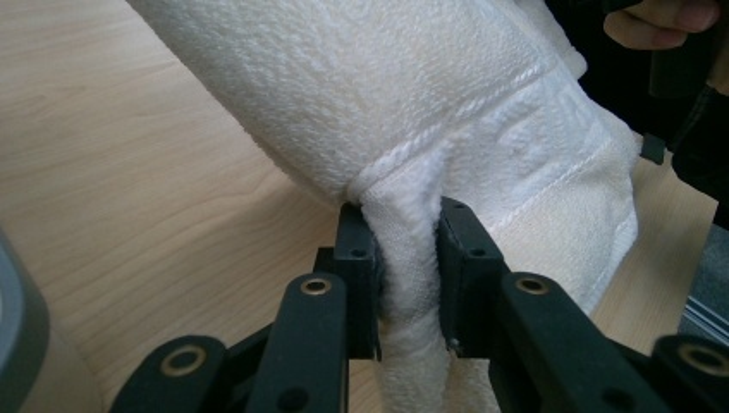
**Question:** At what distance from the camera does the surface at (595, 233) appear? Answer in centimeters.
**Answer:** 12.6

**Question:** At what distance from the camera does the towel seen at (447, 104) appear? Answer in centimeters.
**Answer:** 9.6

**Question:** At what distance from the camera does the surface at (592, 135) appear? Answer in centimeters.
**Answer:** 13.7

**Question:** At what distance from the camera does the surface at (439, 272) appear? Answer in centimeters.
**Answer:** 9.1

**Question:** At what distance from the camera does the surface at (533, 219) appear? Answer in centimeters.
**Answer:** 12.0

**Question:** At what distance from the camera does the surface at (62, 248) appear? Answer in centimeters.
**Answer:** 19.9

